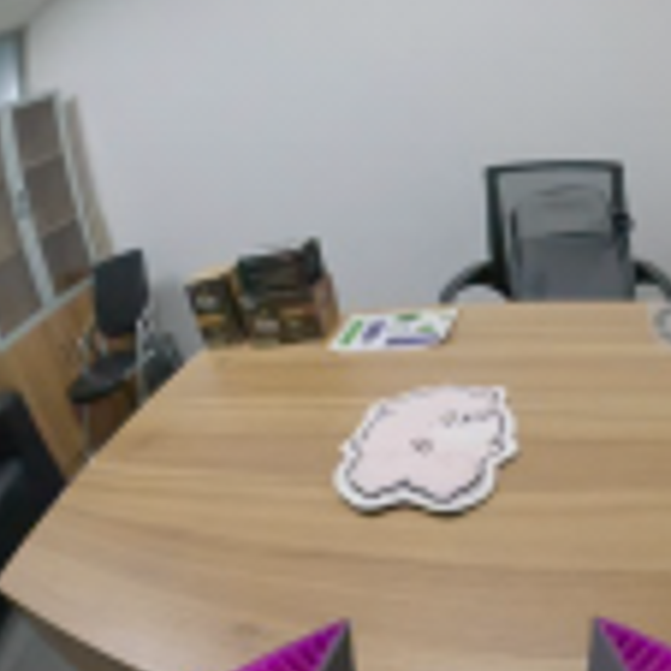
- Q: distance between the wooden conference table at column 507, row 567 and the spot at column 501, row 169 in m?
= 1.36
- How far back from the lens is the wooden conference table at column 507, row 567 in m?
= 0.38
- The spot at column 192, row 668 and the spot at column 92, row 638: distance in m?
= 0.14
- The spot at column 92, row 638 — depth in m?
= 0.42
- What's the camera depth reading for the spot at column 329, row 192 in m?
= 2.08
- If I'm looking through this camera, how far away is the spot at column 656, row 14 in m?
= 1.26
